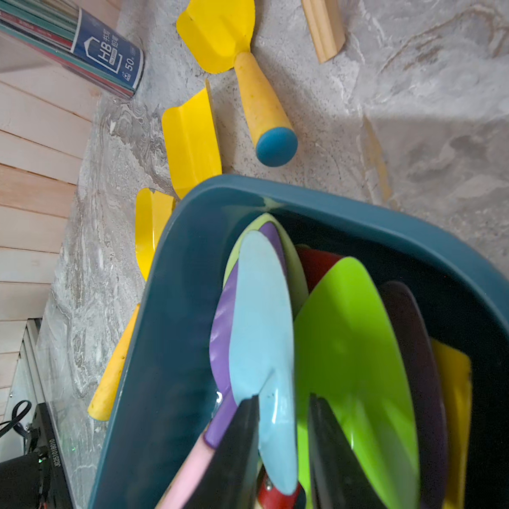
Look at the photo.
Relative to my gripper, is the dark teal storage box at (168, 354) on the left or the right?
left
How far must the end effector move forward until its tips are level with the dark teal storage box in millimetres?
61 mm
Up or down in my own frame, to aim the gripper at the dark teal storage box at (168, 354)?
down
